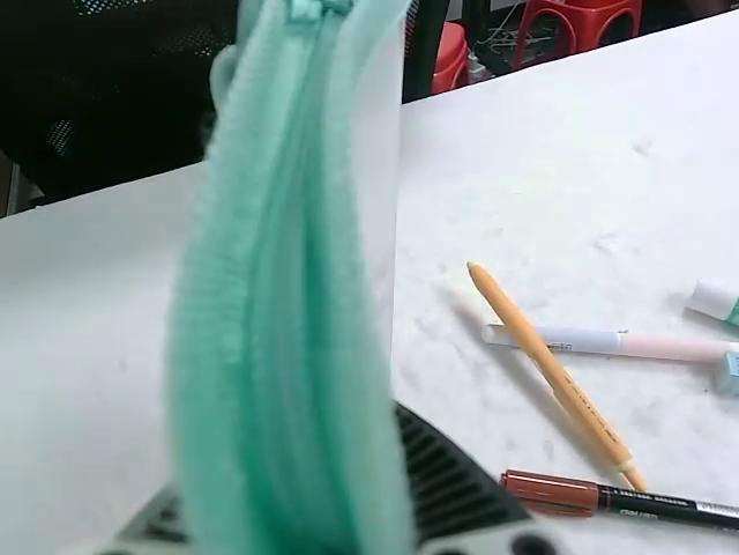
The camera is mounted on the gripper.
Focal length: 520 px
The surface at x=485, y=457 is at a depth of 248 mm.
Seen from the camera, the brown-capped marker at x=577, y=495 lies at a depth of 225 mm.
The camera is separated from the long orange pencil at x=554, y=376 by 264 mm.
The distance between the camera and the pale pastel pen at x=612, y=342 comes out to 278 mm.
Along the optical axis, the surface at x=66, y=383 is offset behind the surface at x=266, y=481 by 187 mm.
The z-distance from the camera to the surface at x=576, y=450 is 247 mm.
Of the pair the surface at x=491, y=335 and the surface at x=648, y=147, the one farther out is the surface at x=648, y=147.
